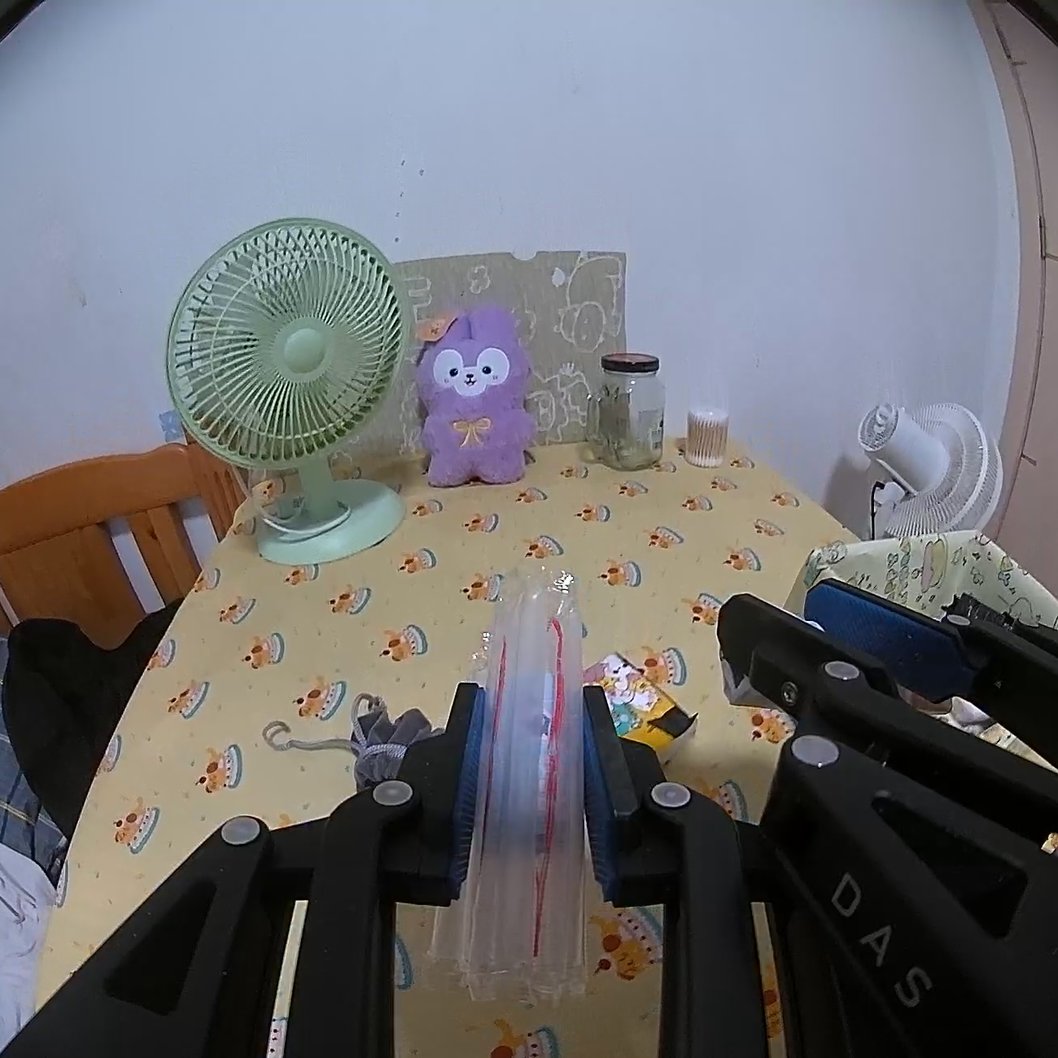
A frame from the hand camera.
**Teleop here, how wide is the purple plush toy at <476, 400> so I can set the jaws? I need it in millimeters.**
About 130mm.

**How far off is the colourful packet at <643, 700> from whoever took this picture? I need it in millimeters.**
About 278mm.

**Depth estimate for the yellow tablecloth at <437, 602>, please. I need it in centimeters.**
About 40.8cm.

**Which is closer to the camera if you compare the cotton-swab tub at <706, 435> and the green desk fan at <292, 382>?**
The green desk fan.

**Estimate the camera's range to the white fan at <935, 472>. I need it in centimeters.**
About 60.8cm.

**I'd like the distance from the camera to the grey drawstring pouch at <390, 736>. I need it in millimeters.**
About 251mm.

